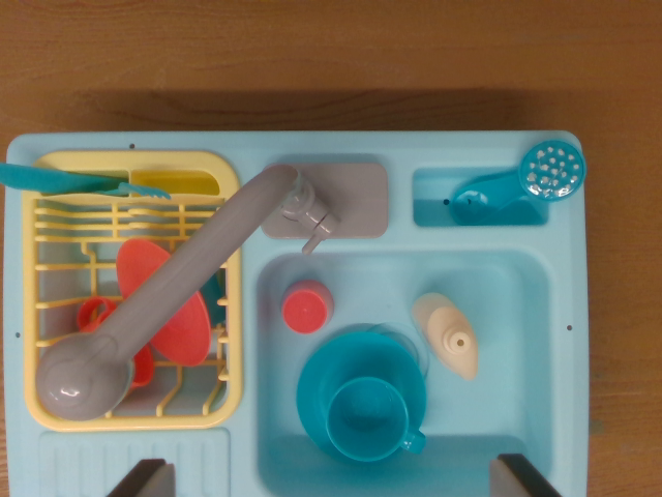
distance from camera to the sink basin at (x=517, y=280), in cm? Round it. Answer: 49 cm
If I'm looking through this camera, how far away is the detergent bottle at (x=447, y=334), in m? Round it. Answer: 0.39 m
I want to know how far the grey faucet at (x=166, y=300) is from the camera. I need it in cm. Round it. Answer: 24 cm
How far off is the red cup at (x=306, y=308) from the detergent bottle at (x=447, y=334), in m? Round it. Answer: 0.10 m
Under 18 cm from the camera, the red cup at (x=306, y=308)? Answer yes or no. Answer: No
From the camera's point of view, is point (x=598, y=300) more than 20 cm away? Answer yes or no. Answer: Yes
